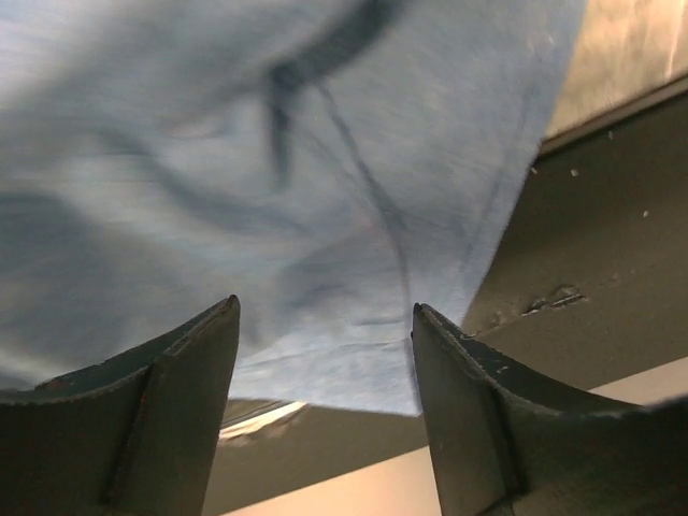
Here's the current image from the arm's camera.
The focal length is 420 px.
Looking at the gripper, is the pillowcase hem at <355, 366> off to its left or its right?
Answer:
Right!
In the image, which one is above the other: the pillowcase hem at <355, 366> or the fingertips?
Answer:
In the image, the fingertips are above the pillowcase hem at <355, 366>.
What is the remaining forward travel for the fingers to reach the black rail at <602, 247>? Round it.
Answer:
4 cm along the approach axis.
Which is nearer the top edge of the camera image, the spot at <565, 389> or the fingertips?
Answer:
The fingertips are closer to the top edge than the spot at <565, 389>.
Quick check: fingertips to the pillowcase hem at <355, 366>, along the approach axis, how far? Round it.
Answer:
Looks like 1 cm.
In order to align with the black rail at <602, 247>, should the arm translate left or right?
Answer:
For the black rail at <602, 247>, it's right.
